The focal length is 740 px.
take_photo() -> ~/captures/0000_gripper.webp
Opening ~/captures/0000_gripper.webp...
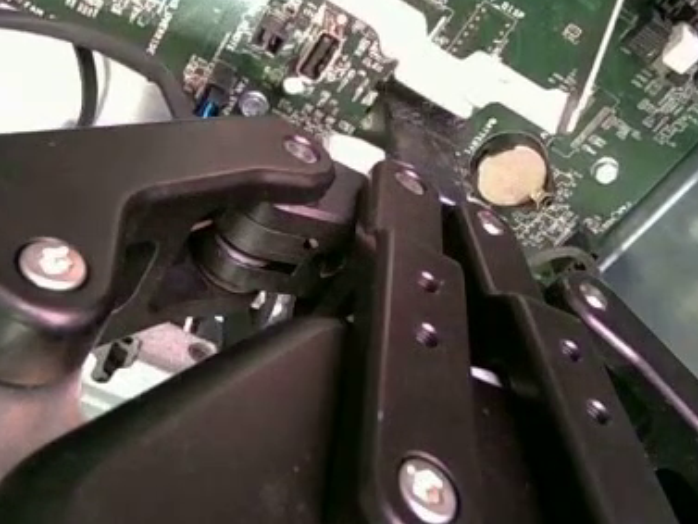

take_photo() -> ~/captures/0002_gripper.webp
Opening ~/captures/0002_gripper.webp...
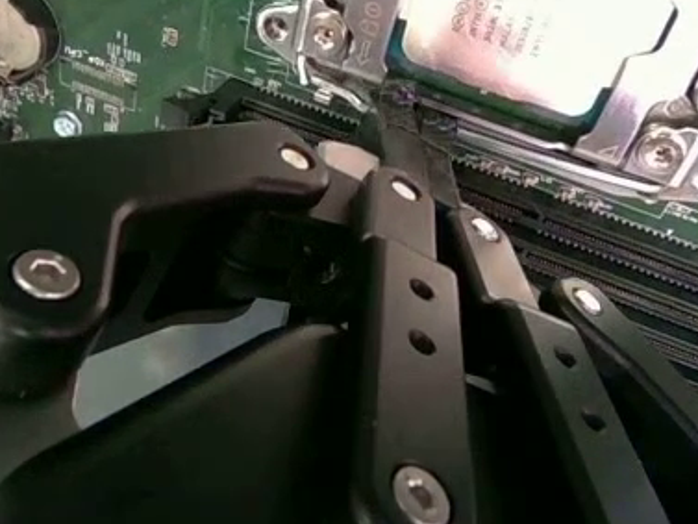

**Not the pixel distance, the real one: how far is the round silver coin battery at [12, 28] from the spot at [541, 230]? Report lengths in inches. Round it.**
~5in

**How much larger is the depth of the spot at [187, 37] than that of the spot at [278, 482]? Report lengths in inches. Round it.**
~4in

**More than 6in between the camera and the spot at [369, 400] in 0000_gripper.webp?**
nope

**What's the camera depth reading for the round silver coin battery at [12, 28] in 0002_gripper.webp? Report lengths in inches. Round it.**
~7in

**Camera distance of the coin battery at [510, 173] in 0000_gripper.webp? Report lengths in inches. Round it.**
~8in

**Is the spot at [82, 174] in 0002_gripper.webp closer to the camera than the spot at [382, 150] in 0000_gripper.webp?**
yep

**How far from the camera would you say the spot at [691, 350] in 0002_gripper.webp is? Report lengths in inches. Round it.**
~7in

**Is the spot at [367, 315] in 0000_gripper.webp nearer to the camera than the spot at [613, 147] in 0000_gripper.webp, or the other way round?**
the spot at [367, 315] in 0000_gripper.webp

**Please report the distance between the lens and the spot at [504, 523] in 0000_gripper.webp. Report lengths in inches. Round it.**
~3in

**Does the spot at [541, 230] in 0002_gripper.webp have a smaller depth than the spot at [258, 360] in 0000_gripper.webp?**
nope

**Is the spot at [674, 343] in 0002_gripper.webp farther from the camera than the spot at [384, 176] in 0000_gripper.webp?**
yep

